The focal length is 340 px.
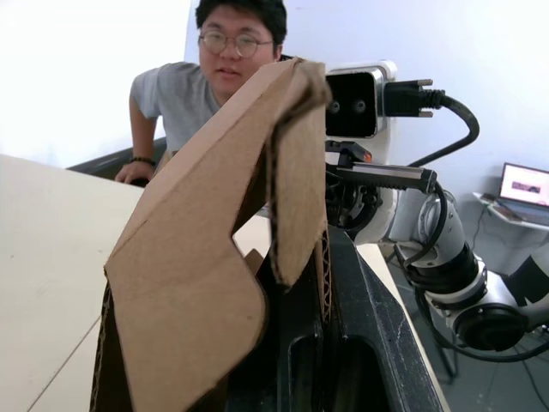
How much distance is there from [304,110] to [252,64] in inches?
30.98

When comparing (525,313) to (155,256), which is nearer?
(155,256)

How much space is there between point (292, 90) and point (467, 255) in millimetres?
306

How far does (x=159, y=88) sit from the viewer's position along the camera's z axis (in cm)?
92.3

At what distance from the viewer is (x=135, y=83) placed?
96.4 centimetres

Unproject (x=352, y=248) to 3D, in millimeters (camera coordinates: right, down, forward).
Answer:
(18, 10, 77)

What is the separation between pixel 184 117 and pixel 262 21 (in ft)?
1.066

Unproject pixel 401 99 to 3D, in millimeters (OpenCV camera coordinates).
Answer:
(74, -61, 198)

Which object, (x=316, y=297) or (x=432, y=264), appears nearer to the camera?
(x=316, y=297)

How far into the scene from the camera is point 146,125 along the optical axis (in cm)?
101.1

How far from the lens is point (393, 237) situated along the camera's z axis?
267mm

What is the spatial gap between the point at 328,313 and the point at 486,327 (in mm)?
349

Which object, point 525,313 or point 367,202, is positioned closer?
point 367,202

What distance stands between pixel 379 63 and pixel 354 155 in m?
0.059

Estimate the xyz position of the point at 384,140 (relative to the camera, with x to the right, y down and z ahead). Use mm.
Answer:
(69, -40, 211)

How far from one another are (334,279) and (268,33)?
31.91 inches

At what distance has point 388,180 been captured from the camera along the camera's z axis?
7.27 inches

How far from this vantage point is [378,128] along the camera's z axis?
0.675 ft

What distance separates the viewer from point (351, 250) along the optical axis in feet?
0.250

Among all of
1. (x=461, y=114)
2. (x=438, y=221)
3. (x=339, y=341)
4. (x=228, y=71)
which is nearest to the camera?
(x=339, y=341)

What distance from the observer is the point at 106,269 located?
2.74 inches

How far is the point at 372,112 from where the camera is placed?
20.1cm

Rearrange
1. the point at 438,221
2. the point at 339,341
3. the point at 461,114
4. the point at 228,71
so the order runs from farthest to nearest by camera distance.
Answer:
the point at 228,71 → the point at 438,221 → the point at 461,114 → the point at 339,341
